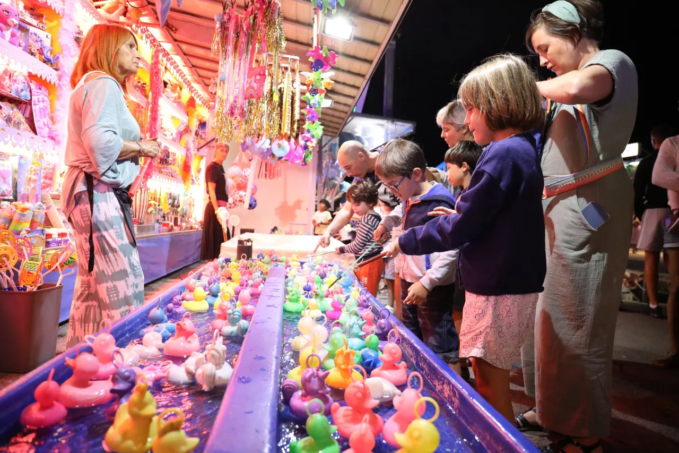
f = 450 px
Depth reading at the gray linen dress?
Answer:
1.47m.
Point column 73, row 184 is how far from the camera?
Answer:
1.68m.
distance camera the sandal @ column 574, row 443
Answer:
1.44m.
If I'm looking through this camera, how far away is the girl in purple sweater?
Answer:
1.38m.
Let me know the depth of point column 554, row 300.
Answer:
1.51m.
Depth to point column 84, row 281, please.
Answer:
1.70m.
